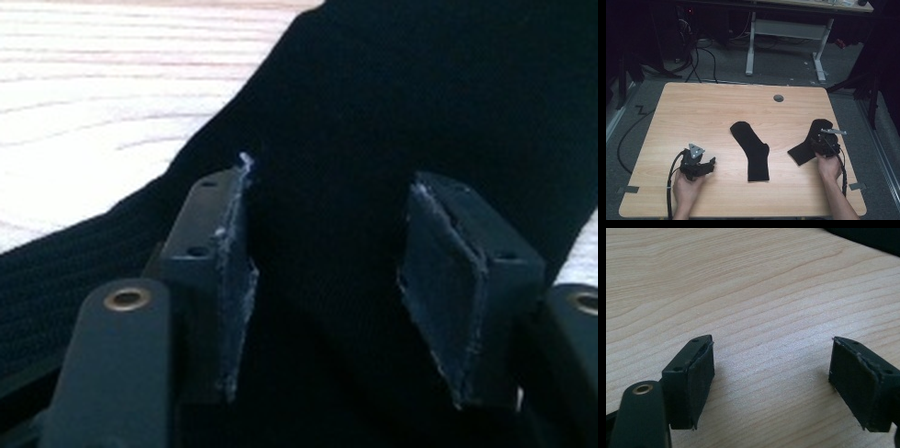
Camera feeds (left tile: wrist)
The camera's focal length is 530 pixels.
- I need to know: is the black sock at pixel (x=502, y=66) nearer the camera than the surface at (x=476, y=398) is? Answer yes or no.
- no
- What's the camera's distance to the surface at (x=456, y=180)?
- Estimated at 10.1 cm.
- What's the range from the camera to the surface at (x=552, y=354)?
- Looks like 6.4 cm.
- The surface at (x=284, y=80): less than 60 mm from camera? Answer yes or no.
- no
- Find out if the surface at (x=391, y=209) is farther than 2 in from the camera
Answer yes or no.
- yes
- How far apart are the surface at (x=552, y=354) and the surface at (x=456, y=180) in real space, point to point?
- I get 4.5 cm.
